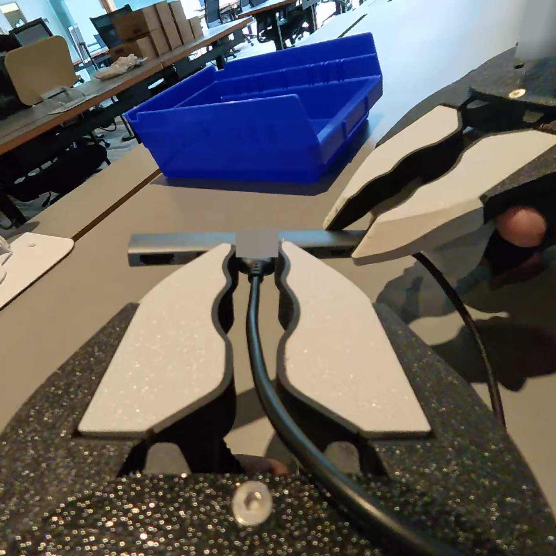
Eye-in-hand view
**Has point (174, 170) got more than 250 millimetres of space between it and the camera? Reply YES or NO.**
YES

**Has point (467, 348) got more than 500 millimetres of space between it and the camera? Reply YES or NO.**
NO

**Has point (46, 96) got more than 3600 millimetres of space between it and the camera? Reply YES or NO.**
NO

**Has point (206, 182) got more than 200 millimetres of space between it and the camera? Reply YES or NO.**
YES

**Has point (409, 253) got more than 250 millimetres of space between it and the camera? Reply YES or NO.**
NO

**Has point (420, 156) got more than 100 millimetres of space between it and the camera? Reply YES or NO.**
YES

